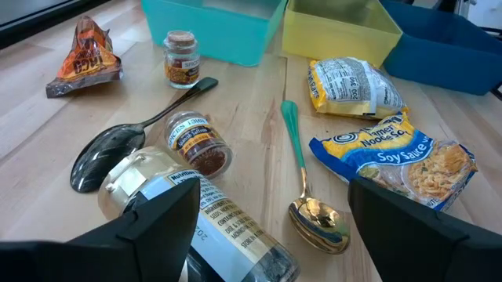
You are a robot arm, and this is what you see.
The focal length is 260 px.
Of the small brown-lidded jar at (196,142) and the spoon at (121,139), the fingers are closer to the small brown-lidded jar.
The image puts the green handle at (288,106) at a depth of 30.8 centimeters.
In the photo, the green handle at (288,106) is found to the right of the gripper.
